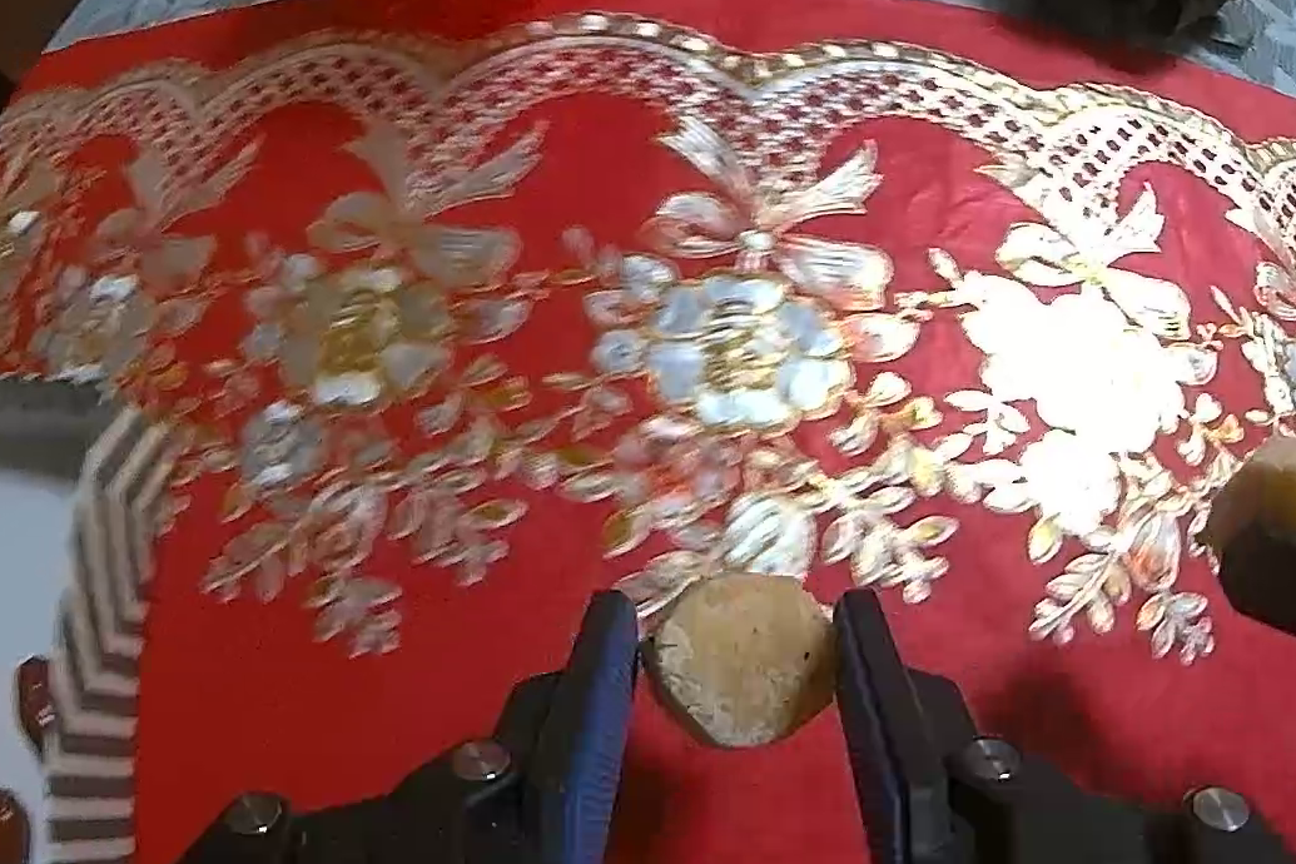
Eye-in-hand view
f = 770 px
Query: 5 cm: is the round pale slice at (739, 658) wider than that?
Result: nope
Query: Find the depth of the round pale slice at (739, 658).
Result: Maybe 11 cm.
